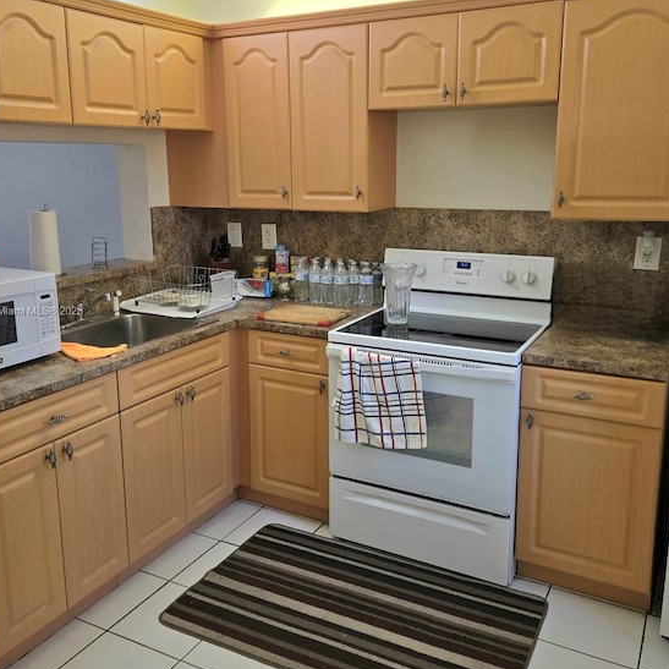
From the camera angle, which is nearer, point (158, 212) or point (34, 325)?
point (34, 325)

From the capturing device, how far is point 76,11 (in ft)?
7.94

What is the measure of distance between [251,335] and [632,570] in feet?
5.44

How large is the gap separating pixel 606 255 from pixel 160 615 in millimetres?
2144

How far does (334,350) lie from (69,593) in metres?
1.22

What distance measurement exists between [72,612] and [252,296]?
5.15 feet

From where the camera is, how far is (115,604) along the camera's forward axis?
243 cm

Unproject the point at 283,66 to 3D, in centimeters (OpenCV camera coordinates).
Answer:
(-22, -115, 290)

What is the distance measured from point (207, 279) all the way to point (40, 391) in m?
1.52

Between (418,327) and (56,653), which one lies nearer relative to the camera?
(56,653)

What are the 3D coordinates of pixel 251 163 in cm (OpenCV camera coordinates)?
(-38, -78, 307)

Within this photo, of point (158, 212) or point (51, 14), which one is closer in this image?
point (51, 14)

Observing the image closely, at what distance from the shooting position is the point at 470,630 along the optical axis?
2.32m

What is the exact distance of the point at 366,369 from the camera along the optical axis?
2.50 m

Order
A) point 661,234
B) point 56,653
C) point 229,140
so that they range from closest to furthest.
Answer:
point 56,653 < point 661,234 < point 229,140

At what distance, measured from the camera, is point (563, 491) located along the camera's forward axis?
2405 mm

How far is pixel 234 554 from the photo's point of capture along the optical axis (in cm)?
273

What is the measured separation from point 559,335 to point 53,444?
1788mm

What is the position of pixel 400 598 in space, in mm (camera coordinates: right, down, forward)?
(235, 940, 2480)

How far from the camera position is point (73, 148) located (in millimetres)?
4732

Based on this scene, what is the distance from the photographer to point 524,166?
282 cm

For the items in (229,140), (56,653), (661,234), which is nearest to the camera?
(56,653)

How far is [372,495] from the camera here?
2.69m
